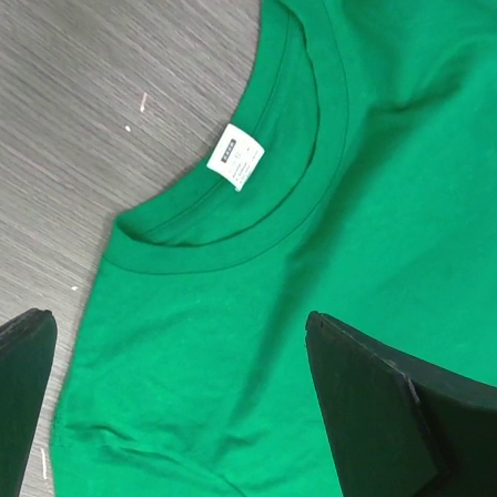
Should the gripper translate right or left in the image frame to decrease separation from the white tag?

Right.

To get the white tag over to the green shirt at (386, 213), would it have to go right or left in the image?

Right.

Is a 8.4 cm forward movement of the gripper going to overshoot the white tag with the fingertips?

No.

